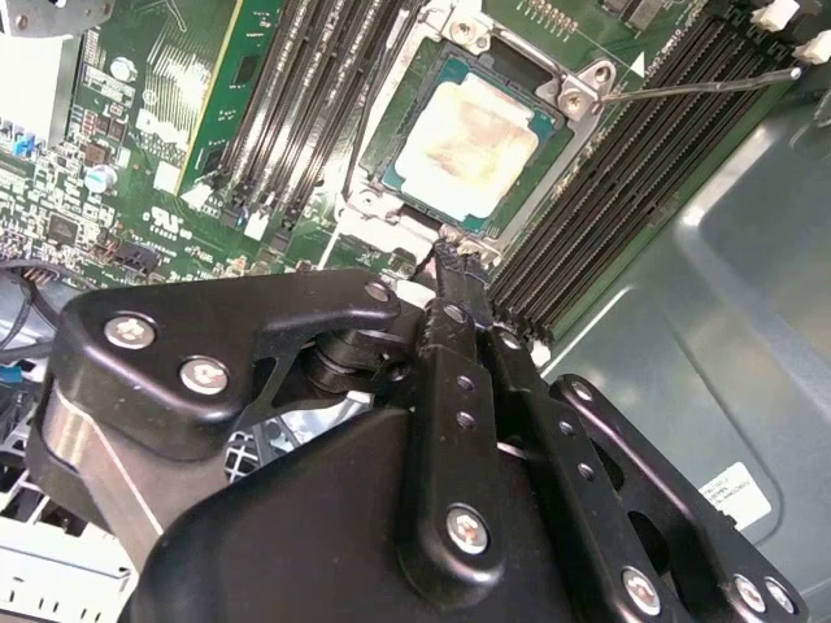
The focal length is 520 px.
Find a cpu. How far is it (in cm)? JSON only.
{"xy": [464, 136], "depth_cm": 18.7}
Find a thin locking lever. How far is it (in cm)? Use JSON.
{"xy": [701, 87], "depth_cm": 17.9}
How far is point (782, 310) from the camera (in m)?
0.16
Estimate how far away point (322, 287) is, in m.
0.11
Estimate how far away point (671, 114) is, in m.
0.19
